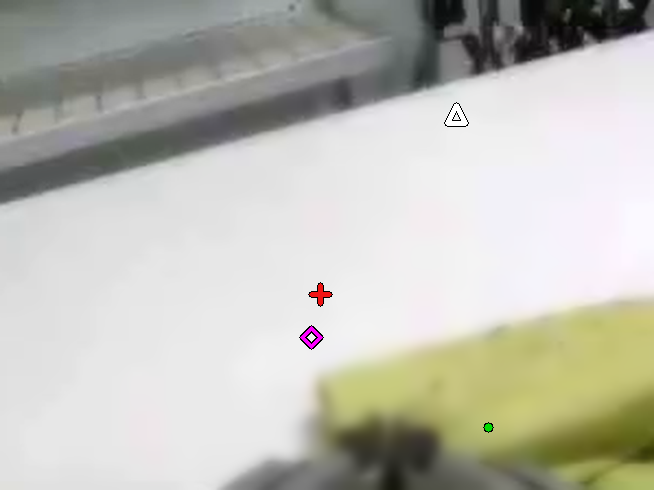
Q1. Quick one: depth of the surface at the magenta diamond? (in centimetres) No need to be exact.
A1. ~32cm

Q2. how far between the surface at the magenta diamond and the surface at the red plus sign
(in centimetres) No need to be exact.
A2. ~4cm

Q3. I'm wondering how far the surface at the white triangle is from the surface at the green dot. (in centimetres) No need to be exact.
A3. ~34cm

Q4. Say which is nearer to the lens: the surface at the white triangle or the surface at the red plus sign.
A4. The surface at the red plus sign

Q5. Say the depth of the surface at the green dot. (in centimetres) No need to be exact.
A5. ~24cm

